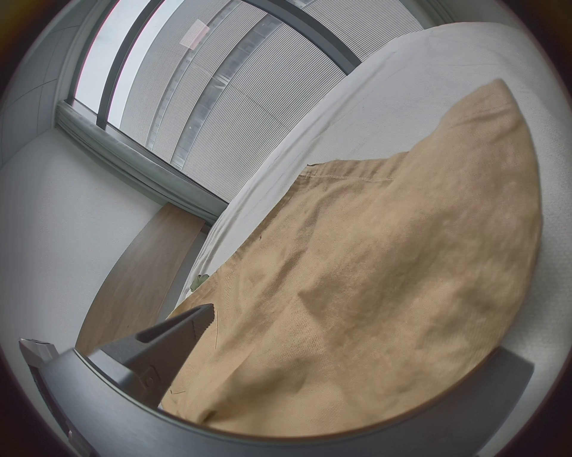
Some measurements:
1. Compute the depth of point x=246, y=153 in camera coordinates.
1.018 m
2. Compute the depth of point x=173, y=174 in camera coordinates.
1.016 m
3. Compute the depth of point x=285, y=198 in camera coordinates.
0.227 m
4. Compute the depth of point x=289, y=231 in camera coordinates.
0.160 m
5. Compute the depth of point x=232, y=175 in camera coordinates.
1.124 m
6. Compute the depth of point x=302, y=142 in camera coordinates.
0.354 m
